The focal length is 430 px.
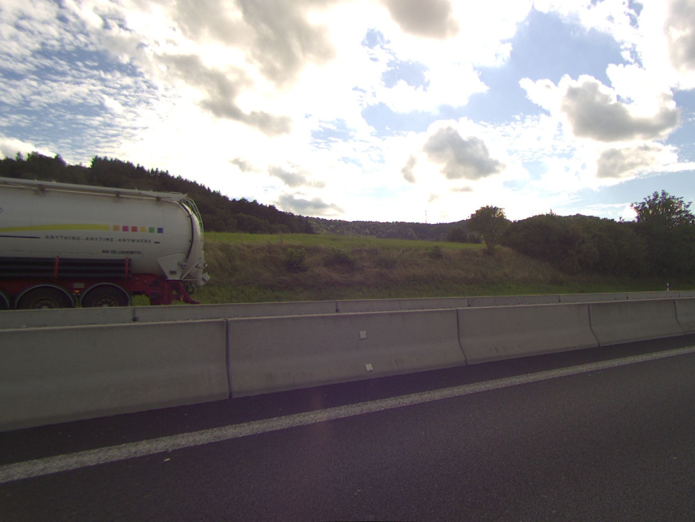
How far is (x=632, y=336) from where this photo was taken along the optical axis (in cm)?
882

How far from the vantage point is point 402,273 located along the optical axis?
30.2 meters

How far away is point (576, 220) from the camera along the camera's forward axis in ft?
148

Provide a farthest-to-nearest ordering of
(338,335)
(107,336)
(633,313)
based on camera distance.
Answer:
1. (633,313)
2. (338,335)
3. (107,336)

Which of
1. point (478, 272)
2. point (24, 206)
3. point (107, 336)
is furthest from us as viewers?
point (478, 272)

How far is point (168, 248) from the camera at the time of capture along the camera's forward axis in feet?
42.0

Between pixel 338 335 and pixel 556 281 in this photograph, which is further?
pixel 556 281

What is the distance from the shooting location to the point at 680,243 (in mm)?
47954

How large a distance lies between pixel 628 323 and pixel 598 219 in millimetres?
45440

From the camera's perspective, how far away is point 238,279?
48.7 feet

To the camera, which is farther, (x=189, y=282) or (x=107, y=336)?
(x=189, y=282)

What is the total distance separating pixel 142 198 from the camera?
41.9 ft

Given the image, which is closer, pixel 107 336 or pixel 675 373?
pixel 107 336

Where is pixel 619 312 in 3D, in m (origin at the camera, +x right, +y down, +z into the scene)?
(5.85, 1.06, 8.87)

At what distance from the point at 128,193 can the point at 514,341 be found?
1113 centimetres

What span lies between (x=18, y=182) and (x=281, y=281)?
1491 cm

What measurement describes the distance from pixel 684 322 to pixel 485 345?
270 inches

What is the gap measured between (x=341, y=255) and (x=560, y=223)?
27235 mm

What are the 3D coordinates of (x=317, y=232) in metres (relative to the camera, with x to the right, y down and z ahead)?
(-2.71, -2.55, 39.89)

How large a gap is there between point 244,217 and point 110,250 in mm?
3952

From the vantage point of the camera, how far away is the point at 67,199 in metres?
11.8

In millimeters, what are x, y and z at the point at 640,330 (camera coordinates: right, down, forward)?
(6402, 1455, 8978)

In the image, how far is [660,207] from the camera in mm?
49198
